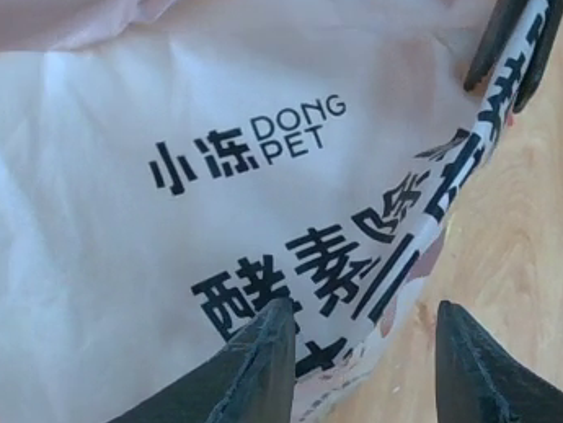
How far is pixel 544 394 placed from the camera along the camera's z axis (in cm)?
9.2

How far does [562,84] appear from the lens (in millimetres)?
389

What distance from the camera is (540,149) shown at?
0.375 metres

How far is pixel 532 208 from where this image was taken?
0.362m

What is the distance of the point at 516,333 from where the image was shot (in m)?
0.338

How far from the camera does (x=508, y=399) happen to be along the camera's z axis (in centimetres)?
9.0
